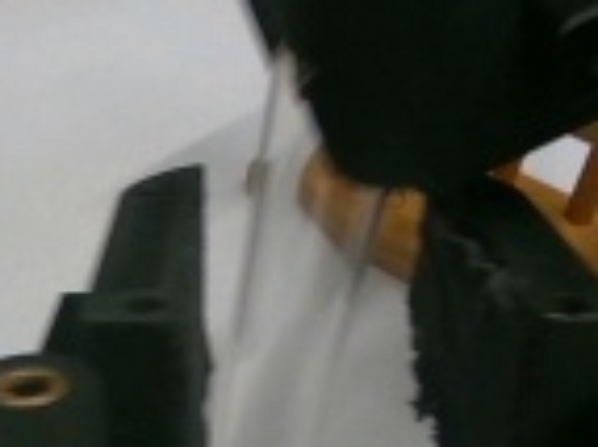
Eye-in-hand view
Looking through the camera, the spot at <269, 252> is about 0.088 metres away.
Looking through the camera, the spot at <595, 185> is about 0.311 metres away.
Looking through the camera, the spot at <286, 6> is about 0.075 metres away.
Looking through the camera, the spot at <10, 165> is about 0.334 metres away.
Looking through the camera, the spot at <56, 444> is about 0.060 metres away.
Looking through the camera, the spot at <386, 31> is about 0.073 metres away.
